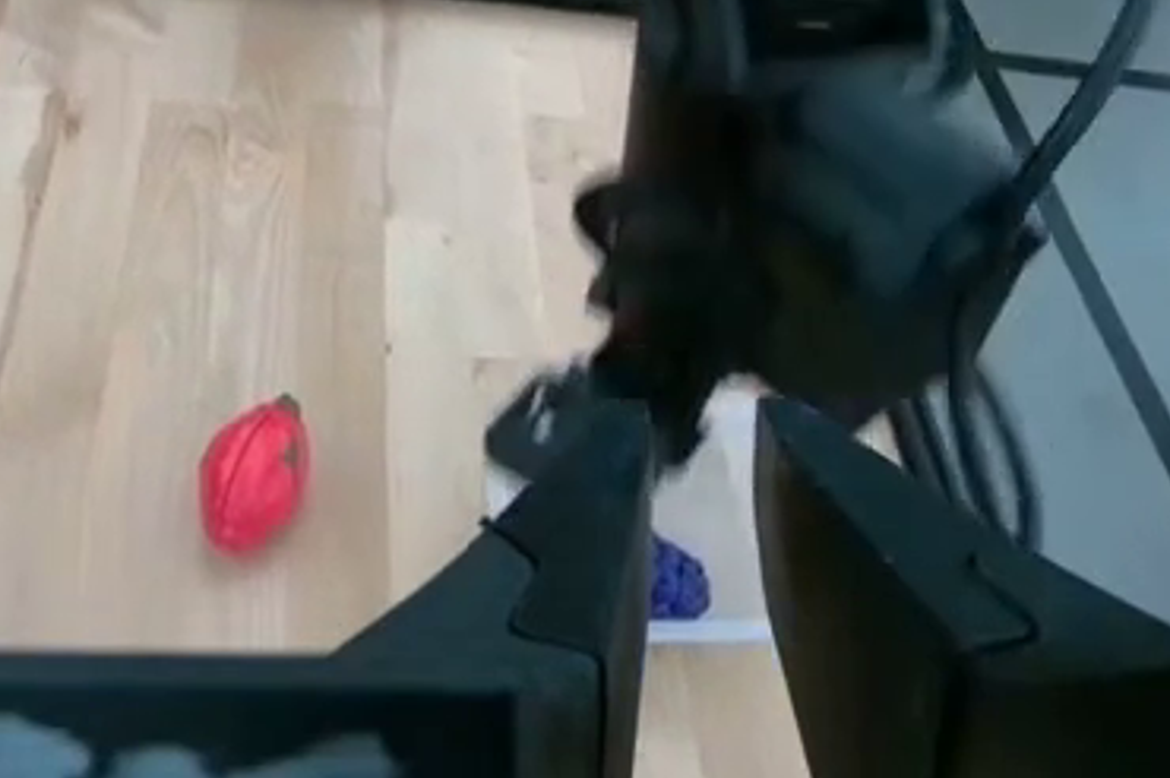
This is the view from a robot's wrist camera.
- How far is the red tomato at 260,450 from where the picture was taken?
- Its depth is about 46.9cm.
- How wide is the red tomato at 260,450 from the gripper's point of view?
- About 4.7cm.
